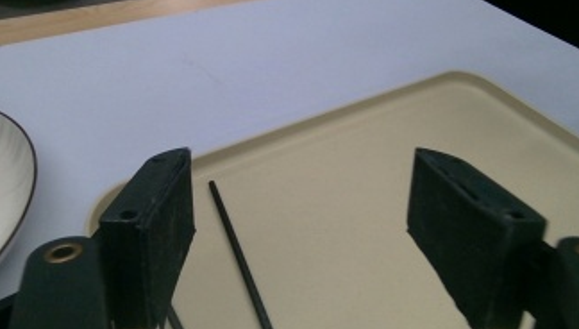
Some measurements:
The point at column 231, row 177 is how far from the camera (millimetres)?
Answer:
271 millimetres
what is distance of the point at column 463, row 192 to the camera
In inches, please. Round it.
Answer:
3 inches
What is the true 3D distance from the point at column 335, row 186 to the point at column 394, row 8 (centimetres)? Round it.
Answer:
33 centimetres
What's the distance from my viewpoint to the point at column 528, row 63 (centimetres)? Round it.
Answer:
45 centimetres
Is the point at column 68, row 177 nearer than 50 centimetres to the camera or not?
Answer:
Yep
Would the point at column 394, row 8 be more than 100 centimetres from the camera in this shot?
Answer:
Nope
